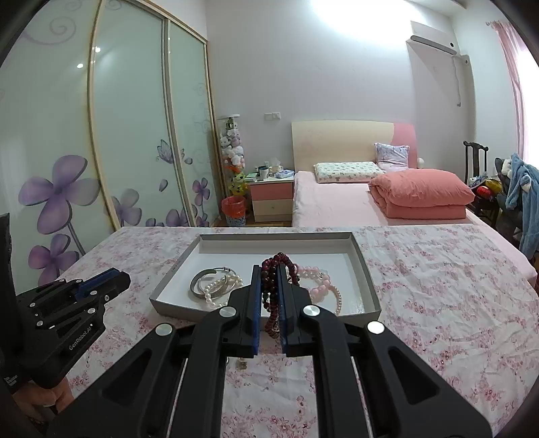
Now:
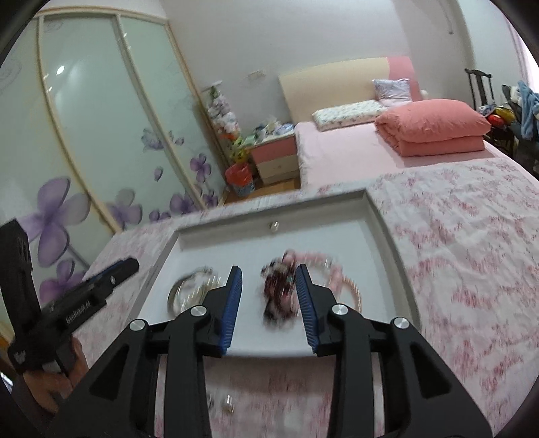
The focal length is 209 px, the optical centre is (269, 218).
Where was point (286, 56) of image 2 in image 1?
[303, 105]
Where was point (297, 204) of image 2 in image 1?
[300, 234]
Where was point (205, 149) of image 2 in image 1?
[208, 175]
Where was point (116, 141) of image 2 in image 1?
[135, 142]
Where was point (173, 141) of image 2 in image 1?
[183, 159]
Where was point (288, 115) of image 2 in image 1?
[291, 162]
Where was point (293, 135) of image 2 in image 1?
[292, 181]
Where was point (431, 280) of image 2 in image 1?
[390, 293]
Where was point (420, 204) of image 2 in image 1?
[390, 249]
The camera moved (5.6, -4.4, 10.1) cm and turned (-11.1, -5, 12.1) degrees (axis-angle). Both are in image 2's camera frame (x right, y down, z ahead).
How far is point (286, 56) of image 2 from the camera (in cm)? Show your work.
Match in image 1: (303, 105)
Lens distortion: too large to triangulate
Estimated depth ≈ 159.3 cm
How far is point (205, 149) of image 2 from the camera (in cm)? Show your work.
Match in image 1: (208, 175)
Lens distortion: too large to triangulate
Estimated depth ≈ 196.7 cm
